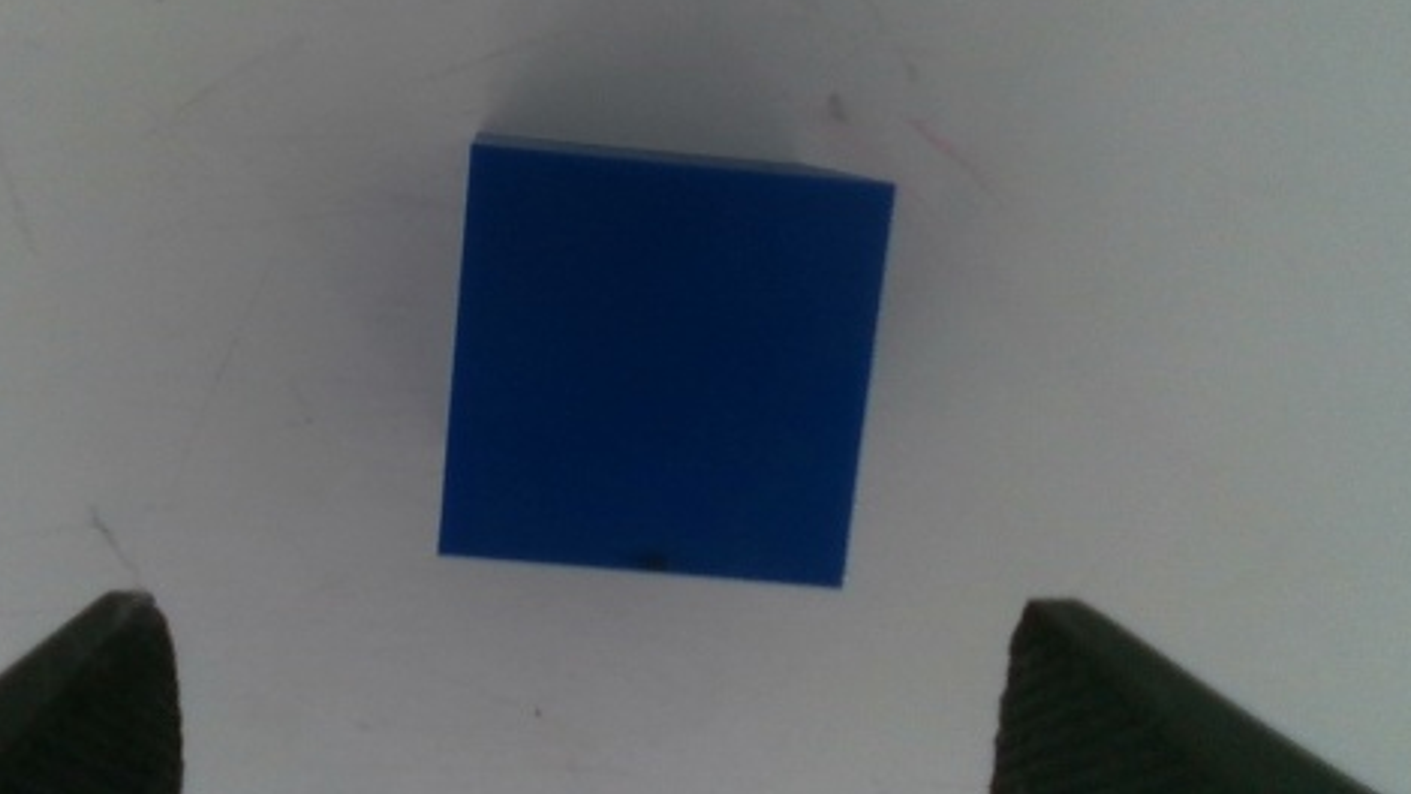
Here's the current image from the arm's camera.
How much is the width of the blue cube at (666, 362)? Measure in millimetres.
Approximately 51 mm.
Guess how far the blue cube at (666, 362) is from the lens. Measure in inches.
Approximately 6.6 in.
